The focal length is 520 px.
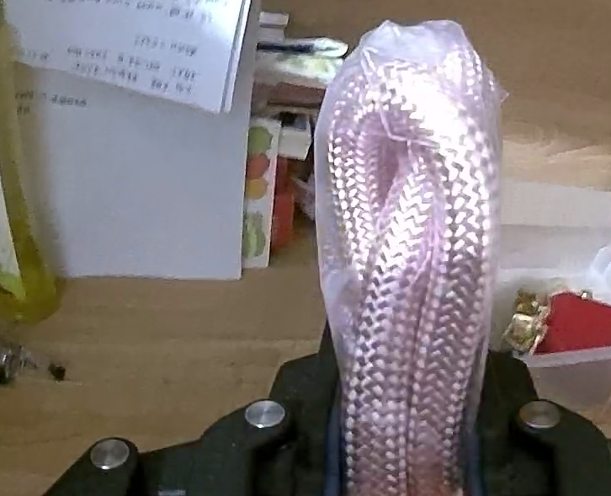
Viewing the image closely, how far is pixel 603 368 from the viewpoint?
0.22 meters

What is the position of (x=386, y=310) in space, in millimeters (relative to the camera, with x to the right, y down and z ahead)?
(12, 9, 76)

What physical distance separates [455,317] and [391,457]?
26mm

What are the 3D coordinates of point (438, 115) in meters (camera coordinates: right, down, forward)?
(0.019, -0.019, 0.072)

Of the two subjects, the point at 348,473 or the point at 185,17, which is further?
the point at 185,17

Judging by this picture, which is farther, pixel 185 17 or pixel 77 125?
pixel 77 125

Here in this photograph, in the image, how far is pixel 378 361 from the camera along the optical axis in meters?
0.08

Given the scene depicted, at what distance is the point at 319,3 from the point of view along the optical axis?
35.2cm

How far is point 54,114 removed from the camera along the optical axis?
25.8cm

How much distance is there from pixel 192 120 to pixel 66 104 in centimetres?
7.3

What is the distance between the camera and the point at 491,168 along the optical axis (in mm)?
72

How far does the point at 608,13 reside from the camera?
369 millimetres

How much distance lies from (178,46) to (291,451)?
0.577ft

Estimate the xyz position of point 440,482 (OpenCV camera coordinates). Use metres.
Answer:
(0.021, 0.041, 0.080)

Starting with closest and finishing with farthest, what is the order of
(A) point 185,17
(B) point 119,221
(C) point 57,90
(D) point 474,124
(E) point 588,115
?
(D) point 474,124, (A) point 185,17, (C) point 57,90, (B) point 119,221, (E) point 588,115

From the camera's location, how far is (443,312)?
0.247 feet

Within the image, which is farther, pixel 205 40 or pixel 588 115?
pixel 588 115

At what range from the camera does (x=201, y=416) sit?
0.844 ft

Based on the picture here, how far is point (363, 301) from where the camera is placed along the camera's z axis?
0.08 meters

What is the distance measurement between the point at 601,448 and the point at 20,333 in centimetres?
30.5

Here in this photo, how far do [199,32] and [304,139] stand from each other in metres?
0.12

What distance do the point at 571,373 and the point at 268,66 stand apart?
0.23 meters

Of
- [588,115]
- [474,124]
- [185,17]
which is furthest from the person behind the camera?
[588,115]
